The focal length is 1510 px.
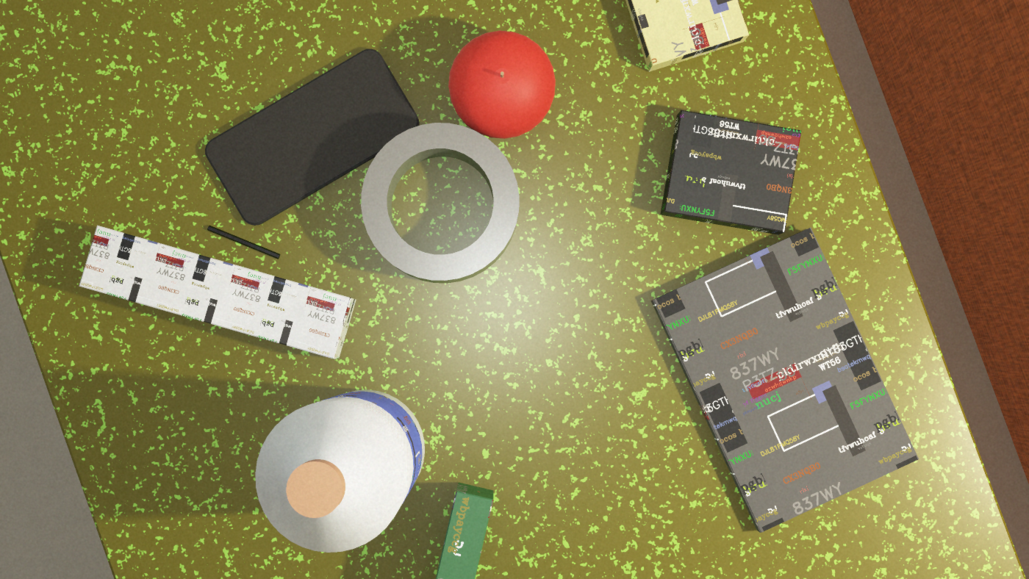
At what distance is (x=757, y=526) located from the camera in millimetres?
1102

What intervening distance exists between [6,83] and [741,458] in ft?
2.00

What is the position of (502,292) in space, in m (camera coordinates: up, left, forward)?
(-0.002, 0.009, 1.120)

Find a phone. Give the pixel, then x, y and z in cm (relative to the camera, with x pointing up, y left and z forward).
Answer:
[310,137], at (11.3, 15.0, 111.4)

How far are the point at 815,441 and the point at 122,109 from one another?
0.57m

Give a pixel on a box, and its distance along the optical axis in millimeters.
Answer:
(730, 172), 1097 millimeters

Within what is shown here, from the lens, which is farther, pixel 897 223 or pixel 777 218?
pixel 897 223

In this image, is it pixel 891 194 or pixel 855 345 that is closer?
pixel 855 345

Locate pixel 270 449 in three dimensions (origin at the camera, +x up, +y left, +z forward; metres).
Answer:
(-0.092, 0.140, 0.870)

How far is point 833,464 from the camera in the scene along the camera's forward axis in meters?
1.10

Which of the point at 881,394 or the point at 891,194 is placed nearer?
the point at 881,394

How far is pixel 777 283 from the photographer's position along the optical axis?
3.632 feet

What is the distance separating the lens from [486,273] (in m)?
1.12

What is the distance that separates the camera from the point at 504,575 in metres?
1.11

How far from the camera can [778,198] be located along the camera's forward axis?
109.7 cm

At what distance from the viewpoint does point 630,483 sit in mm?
1116

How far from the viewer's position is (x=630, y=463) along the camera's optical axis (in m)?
1.12

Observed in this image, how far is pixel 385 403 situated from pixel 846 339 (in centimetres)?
34.4

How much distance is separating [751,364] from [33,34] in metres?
0.58
